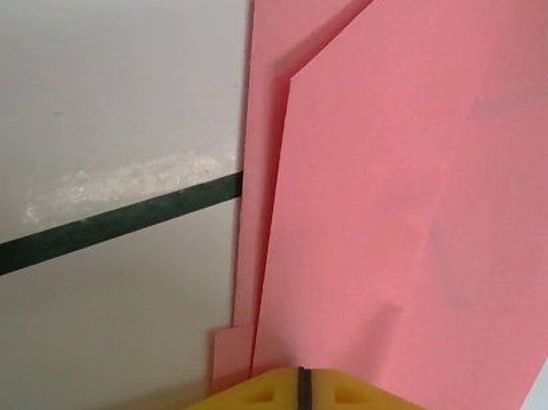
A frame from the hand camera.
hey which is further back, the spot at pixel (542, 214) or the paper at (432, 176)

spot at pixel (542, 214)

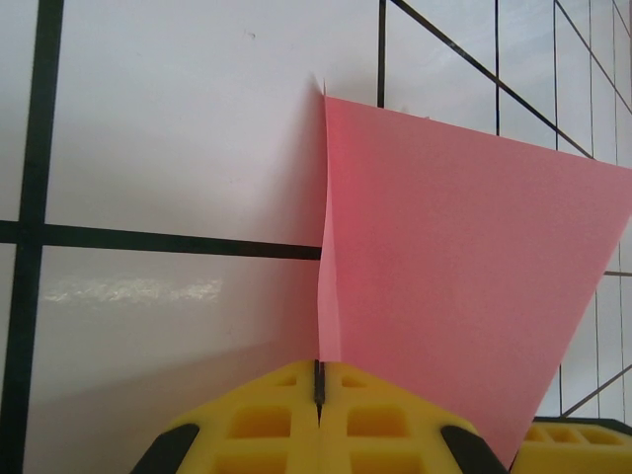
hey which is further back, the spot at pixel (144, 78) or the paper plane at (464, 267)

paper plane at (464, 267)

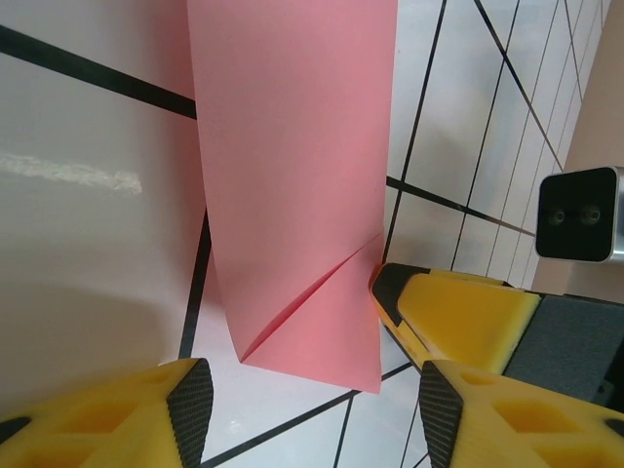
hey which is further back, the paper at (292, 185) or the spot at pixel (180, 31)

paper at (292, 185)

